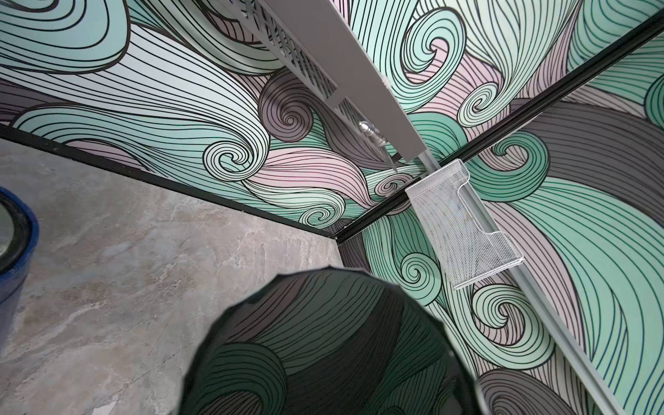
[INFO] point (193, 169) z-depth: 478 mm
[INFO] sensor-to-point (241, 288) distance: 453 mm
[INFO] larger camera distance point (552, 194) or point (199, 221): Point (552, 194)
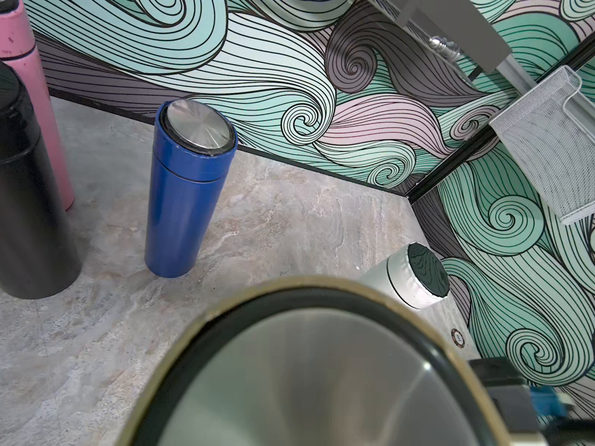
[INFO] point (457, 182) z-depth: 733 mm
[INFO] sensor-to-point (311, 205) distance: 573 mm
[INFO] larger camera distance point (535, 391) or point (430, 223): Point (430, 223)
